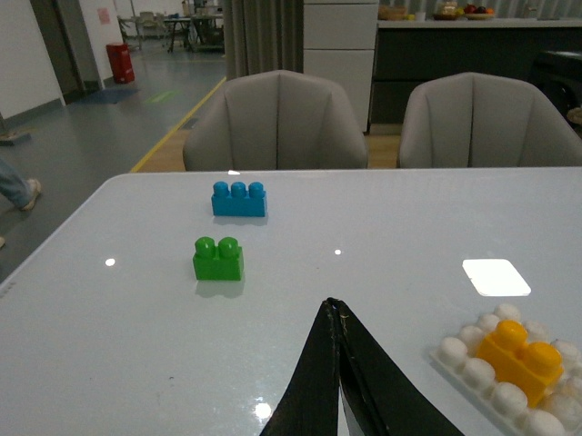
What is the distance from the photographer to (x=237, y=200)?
64.8 cm

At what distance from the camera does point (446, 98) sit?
0.976 metres

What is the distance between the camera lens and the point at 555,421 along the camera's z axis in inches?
12.34

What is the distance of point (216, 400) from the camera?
365 mm

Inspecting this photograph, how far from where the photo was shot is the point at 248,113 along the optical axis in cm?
98.7

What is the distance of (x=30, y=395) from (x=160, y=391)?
138 mm

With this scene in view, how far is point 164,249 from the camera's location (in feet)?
1.929

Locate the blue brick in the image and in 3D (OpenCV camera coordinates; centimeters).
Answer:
(239, 199), at (-9.3, -4.3, 64.8)

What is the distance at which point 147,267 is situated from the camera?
548 millimetres

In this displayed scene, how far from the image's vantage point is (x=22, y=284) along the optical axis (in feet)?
1.720

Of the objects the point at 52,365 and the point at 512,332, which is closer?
the point at 512,332

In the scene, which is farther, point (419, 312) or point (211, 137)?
point (211, 137)

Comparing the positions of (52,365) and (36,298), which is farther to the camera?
(36,298)

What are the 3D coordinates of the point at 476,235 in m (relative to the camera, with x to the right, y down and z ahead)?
(0.315, 0.021, 0.613)

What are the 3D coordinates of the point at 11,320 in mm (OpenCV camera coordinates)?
(-365, 126, 467)

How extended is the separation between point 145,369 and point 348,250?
0.334 meters

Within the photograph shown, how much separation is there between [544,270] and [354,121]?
1.909 ft

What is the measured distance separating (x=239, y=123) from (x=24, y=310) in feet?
2.221
